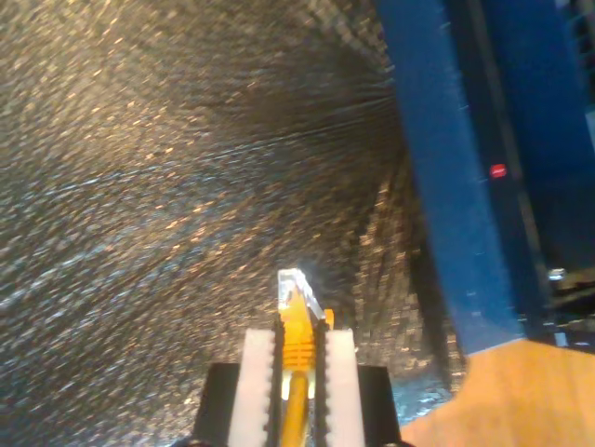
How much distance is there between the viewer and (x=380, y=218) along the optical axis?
1.367 ft

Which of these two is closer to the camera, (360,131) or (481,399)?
(360,131)

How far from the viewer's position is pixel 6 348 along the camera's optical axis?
13.21 inches

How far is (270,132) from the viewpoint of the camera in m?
0.40

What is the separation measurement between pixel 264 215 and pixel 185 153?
0.07 metres

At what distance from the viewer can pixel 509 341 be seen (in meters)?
0.49

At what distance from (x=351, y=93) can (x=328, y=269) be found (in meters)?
0.13

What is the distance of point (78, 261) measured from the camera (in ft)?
1.16

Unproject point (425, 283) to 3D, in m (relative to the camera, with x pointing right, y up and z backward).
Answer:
(0.090, -0.046, -0.422)

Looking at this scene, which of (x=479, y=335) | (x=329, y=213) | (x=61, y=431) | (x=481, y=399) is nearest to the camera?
(x=61, y=431)

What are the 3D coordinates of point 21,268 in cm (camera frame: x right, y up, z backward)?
(-17.0, -2.9, -34.3)

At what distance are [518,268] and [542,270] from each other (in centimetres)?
2.0

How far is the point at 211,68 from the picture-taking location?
389 mm

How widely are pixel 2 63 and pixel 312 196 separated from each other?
21.4cm

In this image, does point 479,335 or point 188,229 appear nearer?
point 188,229

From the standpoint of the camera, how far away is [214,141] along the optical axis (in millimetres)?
386

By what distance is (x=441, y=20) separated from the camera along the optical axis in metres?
0.49
